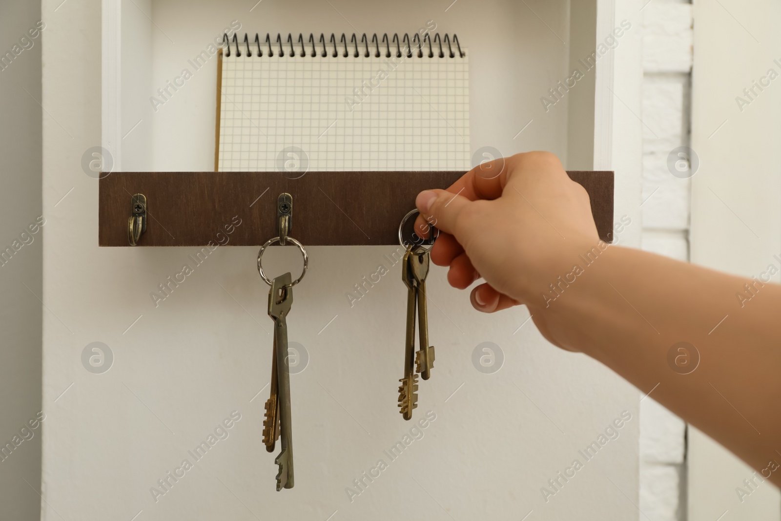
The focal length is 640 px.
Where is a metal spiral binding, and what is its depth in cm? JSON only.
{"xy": [344, 44], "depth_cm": 40.2}
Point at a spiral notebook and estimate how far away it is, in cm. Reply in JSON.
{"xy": [343, 103], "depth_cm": 40.2}
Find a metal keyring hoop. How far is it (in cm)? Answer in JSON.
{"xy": [269, 243], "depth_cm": 35.7}
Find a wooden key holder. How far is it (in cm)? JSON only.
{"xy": [257, 206], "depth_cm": 35.8}
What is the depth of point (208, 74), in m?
0.410
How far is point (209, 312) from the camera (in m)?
0.416
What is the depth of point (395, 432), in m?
0.420
